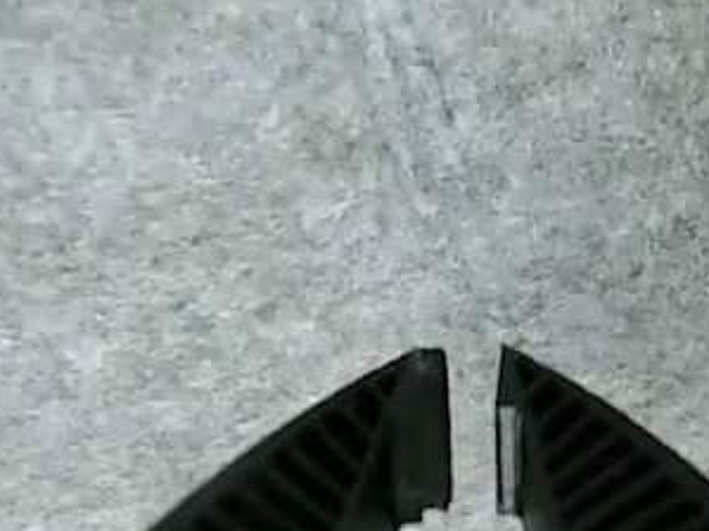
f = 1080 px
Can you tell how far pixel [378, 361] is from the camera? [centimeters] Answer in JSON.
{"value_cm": 20.4}

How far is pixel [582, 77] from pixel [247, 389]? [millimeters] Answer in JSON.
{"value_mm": 84}

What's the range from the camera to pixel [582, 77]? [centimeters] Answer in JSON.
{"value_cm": 17.4}

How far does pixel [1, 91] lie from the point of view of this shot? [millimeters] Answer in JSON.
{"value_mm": 168}

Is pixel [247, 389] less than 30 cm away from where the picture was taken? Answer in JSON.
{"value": true}

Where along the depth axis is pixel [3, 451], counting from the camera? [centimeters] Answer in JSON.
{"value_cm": 20.8}

